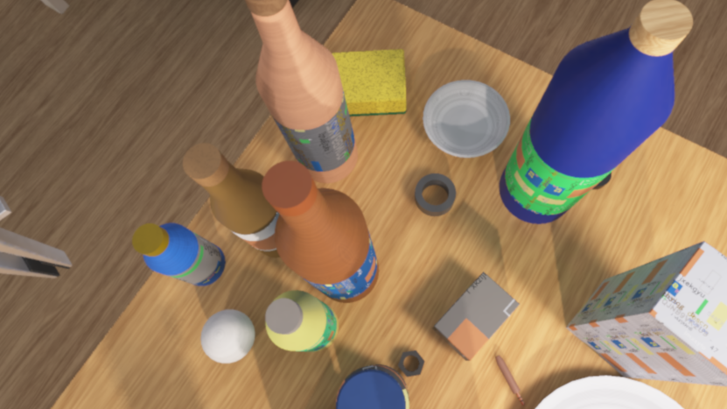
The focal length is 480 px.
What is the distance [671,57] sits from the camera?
12.26 inches

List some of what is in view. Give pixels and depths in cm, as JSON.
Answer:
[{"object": "bottle", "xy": [234, 196], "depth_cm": 41.8}, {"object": "bowl", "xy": [466, 118], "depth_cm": 61.4}, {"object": "ball", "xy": [227, 335], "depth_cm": 50.7}]

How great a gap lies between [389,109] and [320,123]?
0.577ft

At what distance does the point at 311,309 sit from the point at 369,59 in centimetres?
33.1

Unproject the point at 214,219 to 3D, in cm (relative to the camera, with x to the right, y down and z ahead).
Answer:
(-18.5, 1.8, 60.6)

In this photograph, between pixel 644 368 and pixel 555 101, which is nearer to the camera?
pixel 555 101

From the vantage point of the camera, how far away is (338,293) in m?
0.480

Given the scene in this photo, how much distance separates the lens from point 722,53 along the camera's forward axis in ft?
4.717

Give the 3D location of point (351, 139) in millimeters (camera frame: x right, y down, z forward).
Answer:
(-14, -74, 552)

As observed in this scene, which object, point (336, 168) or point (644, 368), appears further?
point (336, 168)

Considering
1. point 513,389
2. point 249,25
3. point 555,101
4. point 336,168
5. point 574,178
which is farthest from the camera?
point 249,25

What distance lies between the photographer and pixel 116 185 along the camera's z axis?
1.478 m

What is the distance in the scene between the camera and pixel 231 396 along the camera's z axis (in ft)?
1.778

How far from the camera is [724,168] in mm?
570

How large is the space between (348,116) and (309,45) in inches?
4.99

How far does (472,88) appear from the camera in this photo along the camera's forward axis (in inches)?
24.03

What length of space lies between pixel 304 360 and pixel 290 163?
1.069ft

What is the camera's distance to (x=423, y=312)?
55.1 centimetres
